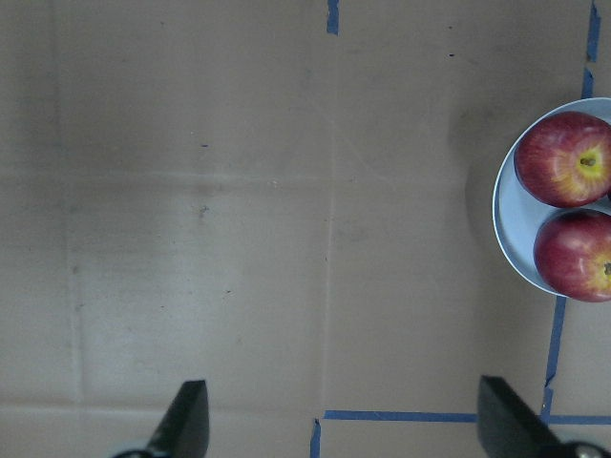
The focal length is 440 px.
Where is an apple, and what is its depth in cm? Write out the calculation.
Position in the image: (563, 156)
Edge pixels: (562, 113), (562, 207)
Apparent span = 207 − 113 = 94 px
Physical span ≈ 7.6 cm
Depth = focal length × physical span ÷ apparent span = 440 × 7.6 ÷ 94 = 35.6 cm
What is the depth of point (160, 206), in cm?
41.8
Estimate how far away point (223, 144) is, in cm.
40.8
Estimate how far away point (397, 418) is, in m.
0.455
